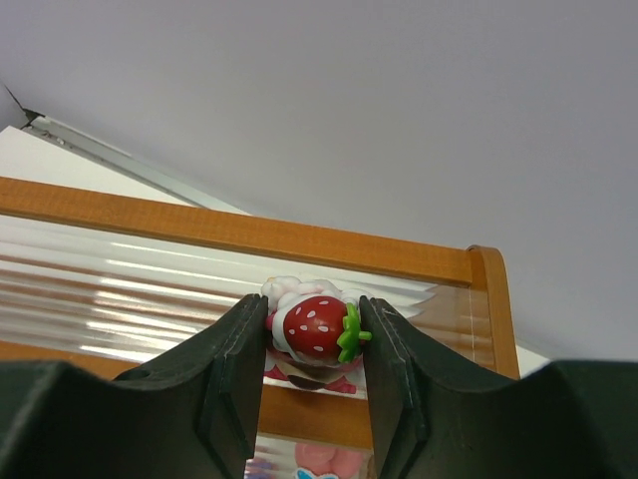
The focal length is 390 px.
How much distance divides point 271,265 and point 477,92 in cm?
19.3

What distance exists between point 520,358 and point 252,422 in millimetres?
475

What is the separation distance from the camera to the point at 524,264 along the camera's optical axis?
1.319ft

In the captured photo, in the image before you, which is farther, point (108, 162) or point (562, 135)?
point (108, 162)

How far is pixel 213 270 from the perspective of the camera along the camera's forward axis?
20.9 cm

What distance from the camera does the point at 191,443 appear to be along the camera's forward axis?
0.061 m

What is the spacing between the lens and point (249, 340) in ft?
0.337

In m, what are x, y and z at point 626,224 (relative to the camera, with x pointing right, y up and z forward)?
(0.246, 0.011, 0.308)

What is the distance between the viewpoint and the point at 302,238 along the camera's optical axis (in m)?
0.209

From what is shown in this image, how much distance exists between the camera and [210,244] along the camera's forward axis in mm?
207

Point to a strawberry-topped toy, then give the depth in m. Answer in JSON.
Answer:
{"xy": [314, 327], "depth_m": 0.118}

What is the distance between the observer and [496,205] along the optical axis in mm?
355

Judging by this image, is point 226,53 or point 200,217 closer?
point 200,217

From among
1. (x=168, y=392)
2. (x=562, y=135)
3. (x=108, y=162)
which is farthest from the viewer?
(x=108, y=162)

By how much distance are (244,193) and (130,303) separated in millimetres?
369

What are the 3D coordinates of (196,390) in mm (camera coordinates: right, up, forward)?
(-19, -24, 62)

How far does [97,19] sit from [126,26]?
0.037m

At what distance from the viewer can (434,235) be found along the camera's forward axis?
1.421 feet
